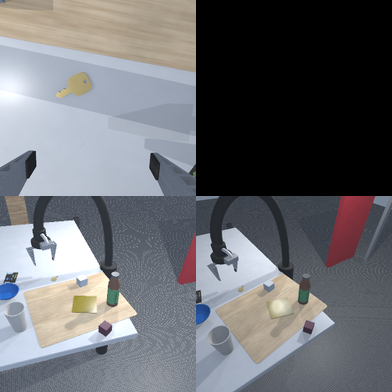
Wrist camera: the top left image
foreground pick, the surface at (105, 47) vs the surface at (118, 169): The surface at (105, 47)
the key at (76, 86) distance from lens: 18.2 centimeters
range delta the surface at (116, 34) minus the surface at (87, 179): -3.6 centimeters
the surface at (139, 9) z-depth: 16.8 centimeters
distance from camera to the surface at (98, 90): 18.6 centimeters
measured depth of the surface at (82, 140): 19.8 centimeters
